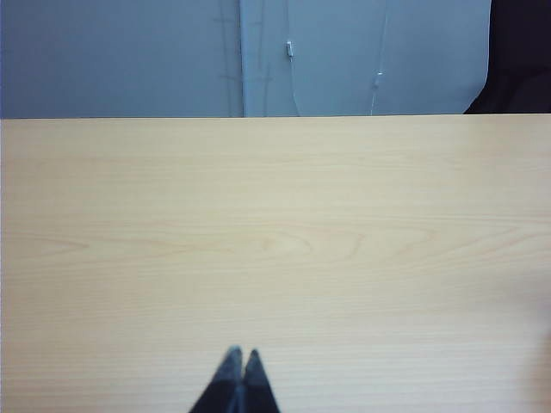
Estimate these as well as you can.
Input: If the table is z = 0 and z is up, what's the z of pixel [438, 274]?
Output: Approximately 0 inches
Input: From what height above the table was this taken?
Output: Approximately 9 inches
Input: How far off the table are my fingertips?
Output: Approximately 6 inches
